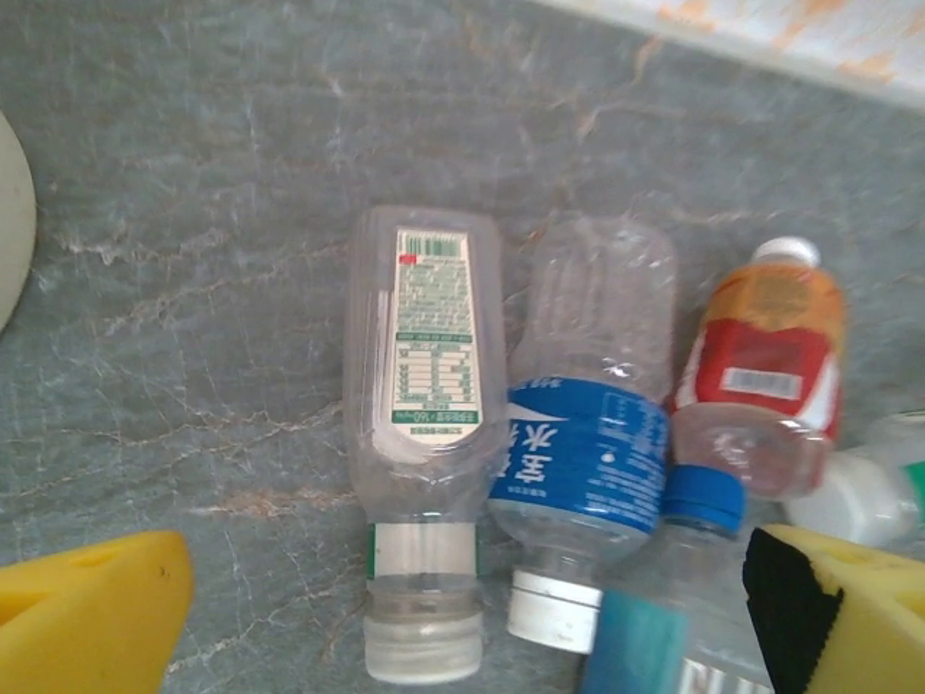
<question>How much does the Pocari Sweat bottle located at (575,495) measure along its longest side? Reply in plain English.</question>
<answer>Along its longest axis, the Pocari Sweat bottle located at (575,495) measures 15.8 centimeters.</answer>
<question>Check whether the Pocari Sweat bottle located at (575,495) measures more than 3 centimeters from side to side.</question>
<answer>yep</answer>
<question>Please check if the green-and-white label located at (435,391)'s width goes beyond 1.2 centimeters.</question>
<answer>yep</answer>
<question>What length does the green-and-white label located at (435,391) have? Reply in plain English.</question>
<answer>The span of the green-and-white label located at (435,391) along its longest direction is 7.6 centimeters.</answer>
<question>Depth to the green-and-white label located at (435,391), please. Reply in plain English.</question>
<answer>The z-distance from the camera to the green-and-white label located at (435,391) is 18.8 centimeters.</answer>
